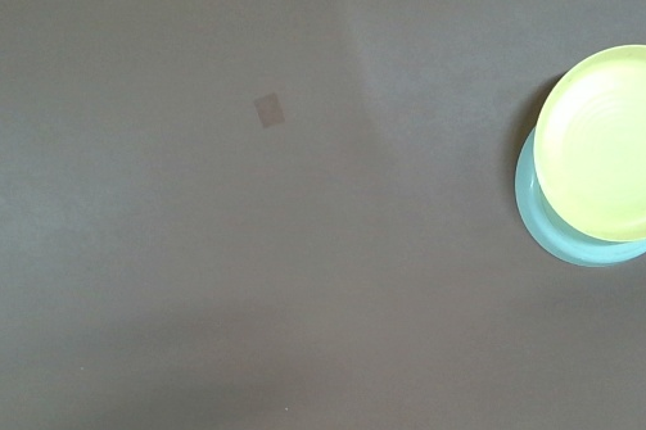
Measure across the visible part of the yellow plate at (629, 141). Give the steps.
Physical size: about 17.4 cm
Edges: (629, 45), (629, 240)
Apparent size = 240 - 45 = 195 px
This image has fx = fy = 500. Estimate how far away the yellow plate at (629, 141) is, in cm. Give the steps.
Depth = focal length * physical size / apparent size = 500 * 17.4 / 195 = 44.6 cm
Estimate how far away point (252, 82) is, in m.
0.50
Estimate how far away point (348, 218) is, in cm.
51.6
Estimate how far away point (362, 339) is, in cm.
53.5
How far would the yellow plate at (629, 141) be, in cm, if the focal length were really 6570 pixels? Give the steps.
Depth = focal length * physical size / apparent size = 6570 * 17.4 / 195 = 586.2 cm
